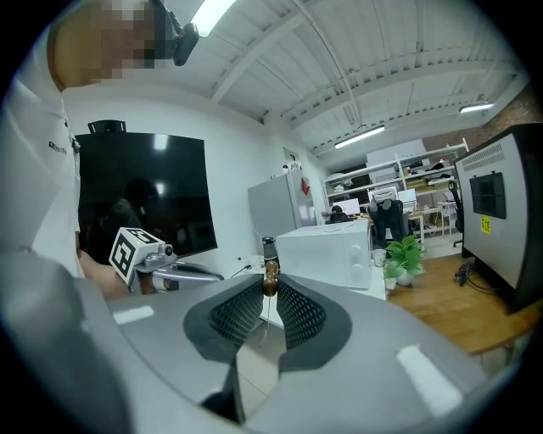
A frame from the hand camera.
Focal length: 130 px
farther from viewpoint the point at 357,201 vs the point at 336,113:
The point at 357,201
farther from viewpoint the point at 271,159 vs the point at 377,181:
The point at 377,181
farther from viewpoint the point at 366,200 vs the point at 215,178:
The point at 366,200
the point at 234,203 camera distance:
1.31m
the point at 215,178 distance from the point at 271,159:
1.02m
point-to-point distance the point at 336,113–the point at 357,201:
1.95m
